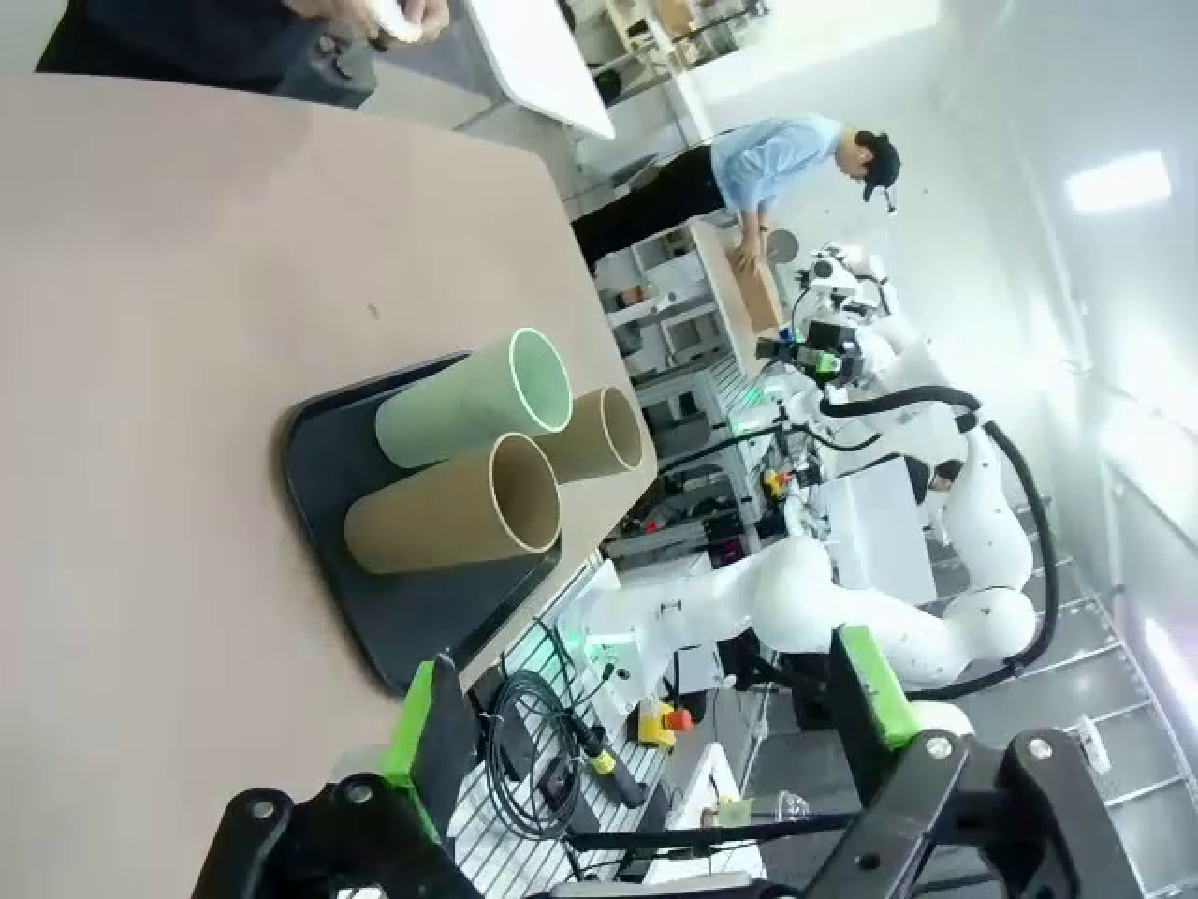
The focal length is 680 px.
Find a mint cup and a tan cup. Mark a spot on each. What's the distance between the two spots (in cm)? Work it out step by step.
Mint cup: at (510, 388), depth ≈ 50.2 cm
Tan cup: at (480, 506), depth ≈ 44.0 cm
Offset across the image ≈ 8.4 cm
Depth offset = 50.2 - 44.0 = 6.2 cm
Distance = sqrt(offset across the image^2 + depth offset^2) = sqrt(8.4^2 + 6.2^2) = 10.4 cm
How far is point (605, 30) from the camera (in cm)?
375.0
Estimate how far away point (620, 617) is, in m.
1.05
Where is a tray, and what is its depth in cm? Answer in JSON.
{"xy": [405, 618], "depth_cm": 55.0}
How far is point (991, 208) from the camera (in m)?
4.53
